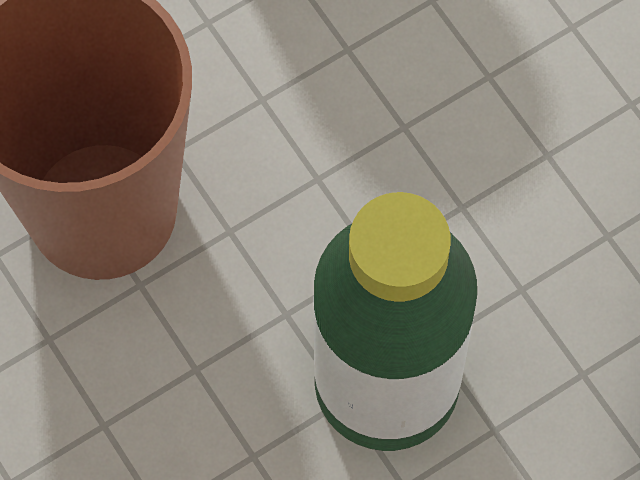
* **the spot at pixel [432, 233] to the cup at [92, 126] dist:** 188 millimeters
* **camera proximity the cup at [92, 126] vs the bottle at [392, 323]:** the bottle
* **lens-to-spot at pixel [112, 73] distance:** 774 millimeters
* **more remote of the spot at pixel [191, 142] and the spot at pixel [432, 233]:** the spot at pixel [191, 142]
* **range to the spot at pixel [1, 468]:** 780 millimeters
